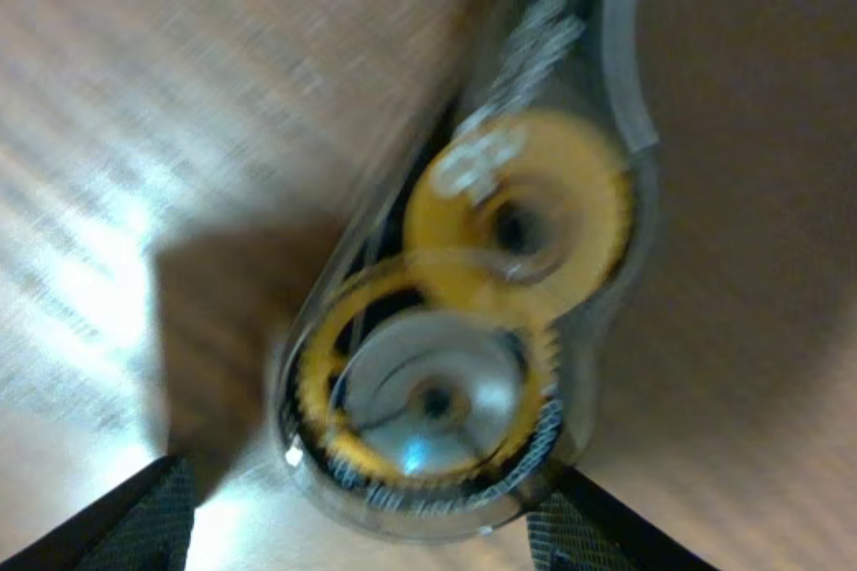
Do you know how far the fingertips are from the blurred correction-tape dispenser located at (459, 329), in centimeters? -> 3.7
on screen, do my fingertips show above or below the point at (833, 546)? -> above
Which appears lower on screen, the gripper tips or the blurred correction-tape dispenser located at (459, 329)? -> the gripper tips
